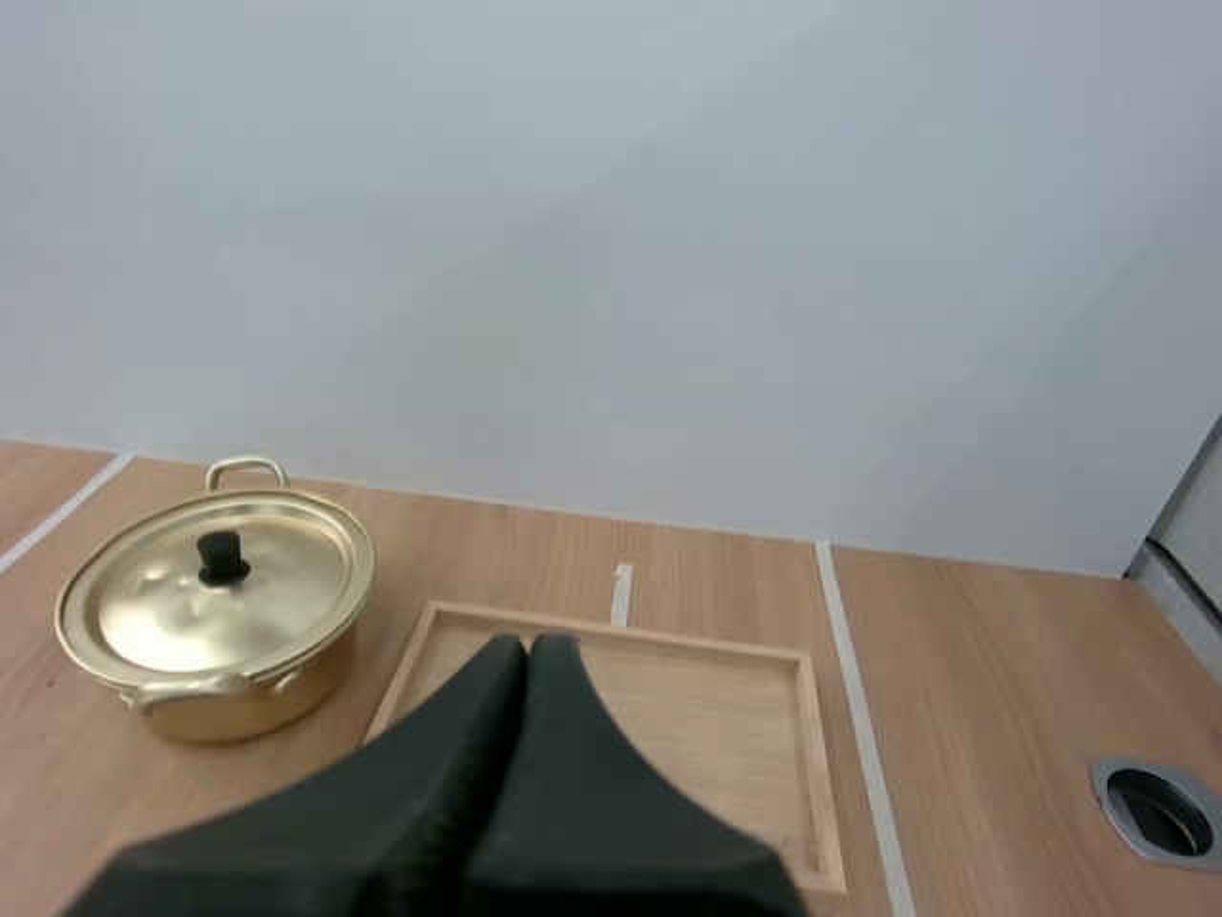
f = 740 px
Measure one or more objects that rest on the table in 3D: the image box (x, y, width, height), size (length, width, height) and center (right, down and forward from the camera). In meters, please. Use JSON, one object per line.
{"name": "gold pot with lid", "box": [55, 457, 319, 284], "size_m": [0.320, 0.162, 0.099], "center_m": [-0.270, 0.059, 0.489]}

